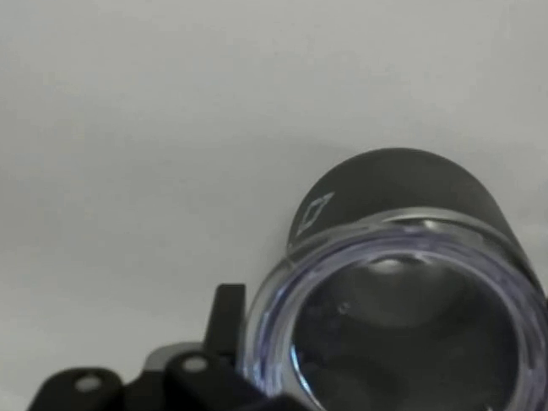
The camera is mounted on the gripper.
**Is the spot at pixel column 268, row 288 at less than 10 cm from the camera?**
no

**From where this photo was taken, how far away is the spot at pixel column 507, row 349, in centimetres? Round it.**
roughly 16 cm

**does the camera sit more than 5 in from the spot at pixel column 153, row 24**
yes

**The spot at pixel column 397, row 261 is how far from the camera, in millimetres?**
roughly 169 mm

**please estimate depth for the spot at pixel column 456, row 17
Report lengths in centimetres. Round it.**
roughly 26 cm

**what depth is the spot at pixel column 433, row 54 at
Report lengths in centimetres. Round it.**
roughly 27 cm

